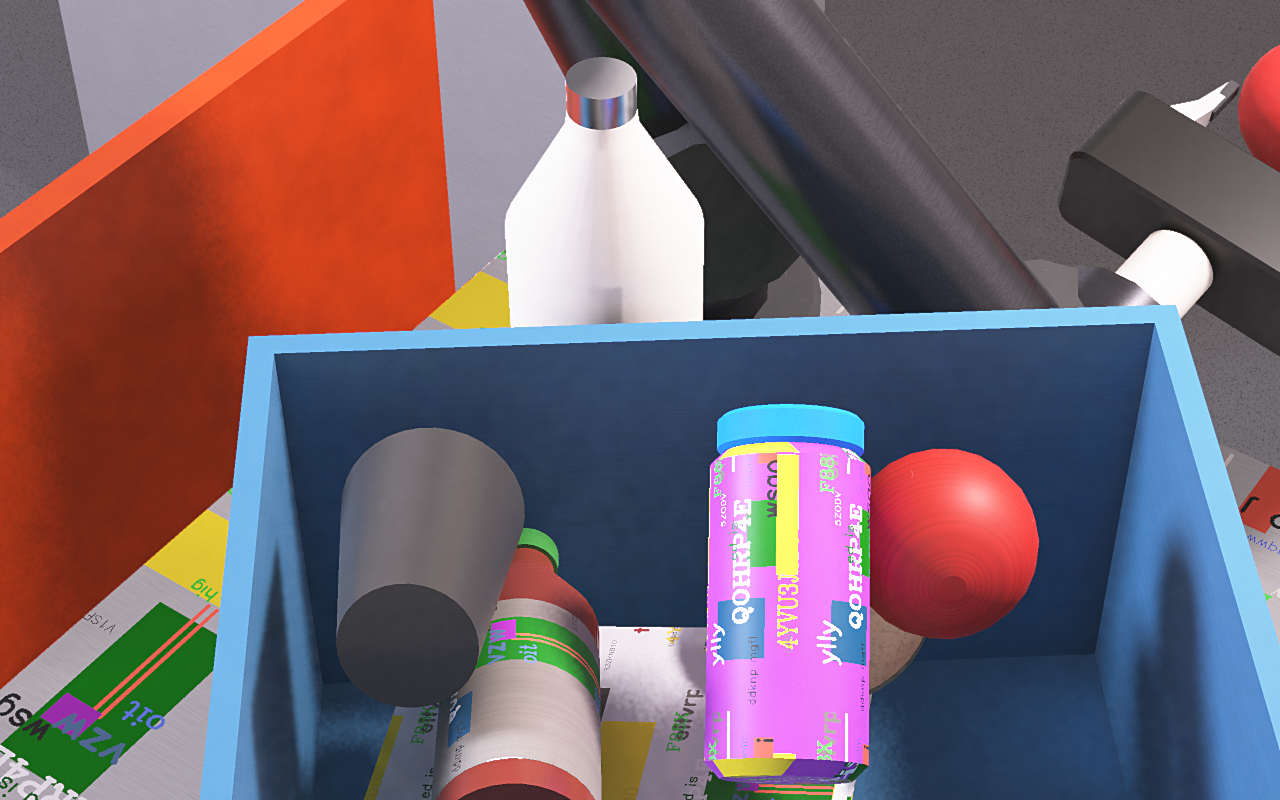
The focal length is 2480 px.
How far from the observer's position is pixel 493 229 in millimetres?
2418

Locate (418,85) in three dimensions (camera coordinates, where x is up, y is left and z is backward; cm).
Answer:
(19.5, 13.7, -153.6)

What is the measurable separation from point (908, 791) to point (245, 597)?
358 mm

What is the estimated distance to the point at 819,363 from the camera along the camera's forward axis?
1.071m

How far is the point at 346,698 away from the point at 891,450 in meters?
0.295

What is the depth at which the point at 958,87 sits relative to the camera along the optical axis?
10.084ft

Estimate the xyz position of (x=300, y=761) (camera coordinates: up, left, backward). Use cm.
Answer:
(-16.0, 15.0, -109.8)

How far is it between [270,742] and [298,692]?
0.104 m

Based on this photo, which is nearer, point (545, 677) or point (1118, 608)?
point (545, 677)

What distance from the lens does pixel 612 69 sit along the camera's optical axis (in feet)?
3.432

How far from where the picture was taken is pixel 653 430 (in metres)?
1.095

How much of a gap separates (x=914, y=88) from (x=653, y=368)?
2065 mm

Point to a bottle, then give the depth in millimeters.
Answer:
[527, 694], 971 millimeters

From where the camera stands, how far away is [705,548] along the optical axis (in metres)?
1.149

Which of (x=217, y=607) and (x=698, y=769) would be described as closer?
(x=698, y=769)

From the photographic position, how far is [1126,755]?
115.0cm

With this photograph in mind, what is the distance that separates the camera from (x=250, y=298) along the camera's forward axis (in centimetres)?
147.7

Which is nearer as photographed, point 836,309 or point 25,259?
point 25,259
